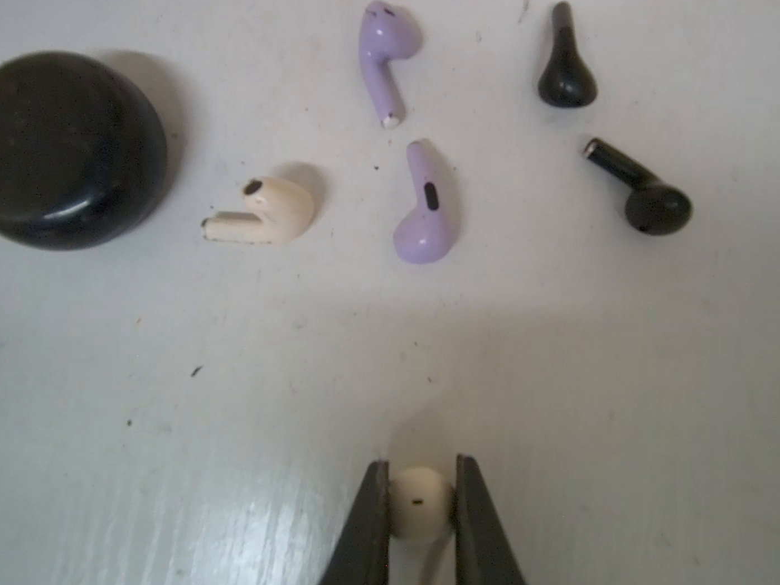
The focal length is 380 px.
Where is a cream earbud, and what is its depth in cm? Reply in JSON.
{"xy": [278, 202], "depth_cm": 9.5}
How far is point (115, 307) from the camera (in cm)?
10.5
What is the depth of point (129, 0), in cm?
11.8
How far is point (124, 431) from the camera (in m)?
0.101
